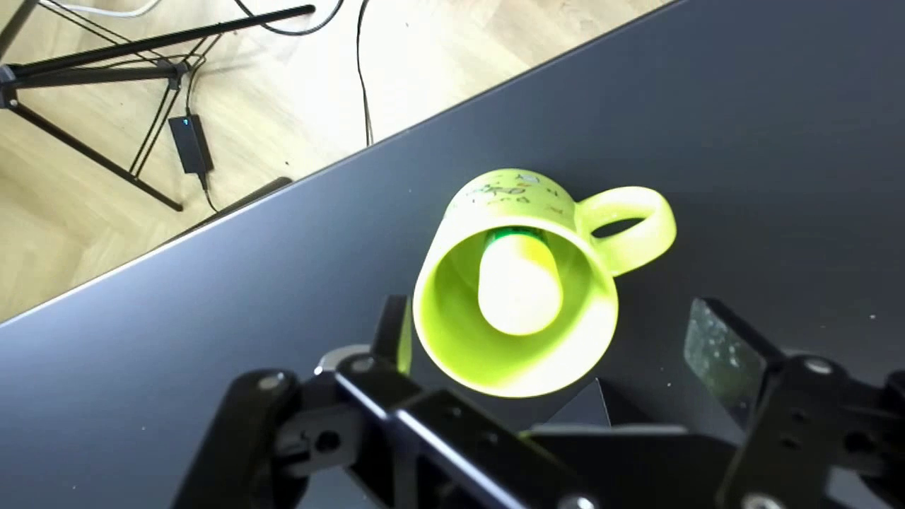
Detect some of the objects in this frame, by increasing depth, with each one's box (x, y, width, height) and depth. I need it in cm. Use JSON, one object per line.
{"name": "white cylindrical object", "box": [478, 228, 85, 108], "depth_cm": 18.9}
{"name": "yellow-green mug", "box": [413, 169, 263, 228], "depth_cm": 23.1}
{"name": "black metal stand", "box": [0, 0, 315, 211], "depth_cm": 80.9}
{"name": "black power adapter", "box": [168, 114, 50, 98], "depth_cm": 108.0}

